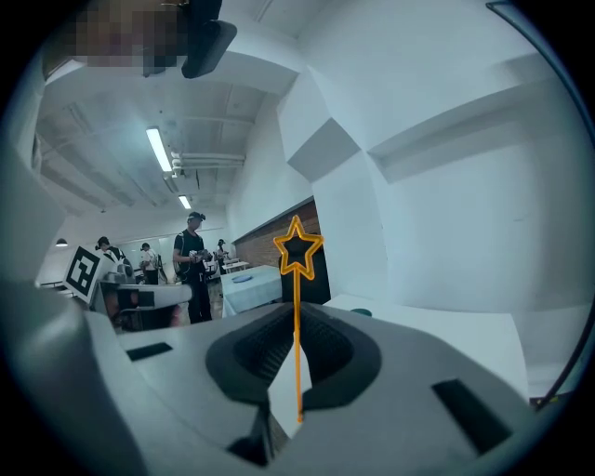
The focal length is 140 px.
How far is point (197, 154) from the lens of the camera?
1895mm

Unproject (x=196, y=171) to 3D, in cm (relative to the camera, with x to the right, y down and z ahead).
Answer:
(-220.1, -140.8, 252.0)

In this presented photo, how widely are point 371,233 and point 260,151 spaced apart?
1.80 metres

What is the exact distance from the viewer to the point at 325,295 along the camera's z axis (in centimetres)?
96.9

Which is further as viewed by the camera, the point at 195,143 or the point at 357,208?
the point at 195,143

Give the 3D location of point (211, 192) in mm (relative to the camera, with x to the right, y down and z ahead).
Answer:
(-2819, -1412, 4078)

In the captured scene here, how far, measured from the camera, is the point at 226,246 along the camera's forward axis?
16.648 ft

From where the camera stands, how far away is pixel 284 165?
4.103 feet

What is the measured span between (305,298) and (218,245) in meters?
4.92

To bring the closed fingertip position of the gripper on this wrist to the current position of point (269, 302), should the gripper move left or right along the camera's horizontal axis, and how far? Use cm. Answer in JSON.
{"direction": "left", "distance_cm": 28.1}

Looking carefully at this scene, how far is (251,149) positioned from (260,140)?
44.9cm

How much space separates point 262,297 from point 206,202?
4.87 metres

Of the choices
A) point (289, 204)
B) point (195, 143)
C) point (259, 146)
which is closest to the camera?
point (289, 204)

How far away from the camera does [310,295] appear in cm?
102.9

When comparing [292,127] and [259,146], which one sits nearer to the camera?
[292,127]

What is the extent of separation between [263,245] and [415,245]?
2245 mm

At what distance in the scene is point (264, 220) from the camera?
1.86 m

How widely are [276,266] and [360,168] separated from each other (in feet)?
5.94

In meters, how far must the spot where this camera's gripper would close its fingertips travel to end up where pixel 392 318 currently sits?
0.56

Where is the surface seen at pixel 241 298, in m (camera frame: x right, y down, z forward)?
(-0.523, 0.585, 1.190)

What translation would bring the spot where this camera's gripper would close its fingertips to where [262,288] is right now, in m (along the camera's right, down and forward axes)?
(-0.337, 0.465, 1.205)

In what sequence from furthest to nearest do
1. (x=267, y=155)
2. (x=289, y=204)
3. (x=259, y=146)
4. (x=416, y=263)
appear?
(x=259, y=146), (x=267, y=155), (x=289, y=204), (x=416, y=263)

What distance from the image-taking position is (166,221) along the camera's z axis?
13.457 feet

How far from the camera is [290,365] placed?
333mm

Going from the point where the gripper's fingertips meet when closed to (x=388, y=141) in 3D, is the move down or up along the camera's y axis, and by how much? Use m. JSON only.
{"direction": "up", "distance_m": 0.470}

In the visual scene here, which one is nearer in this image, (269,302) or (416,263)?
(416,263)

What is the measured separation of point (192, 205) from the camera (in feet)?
14.84
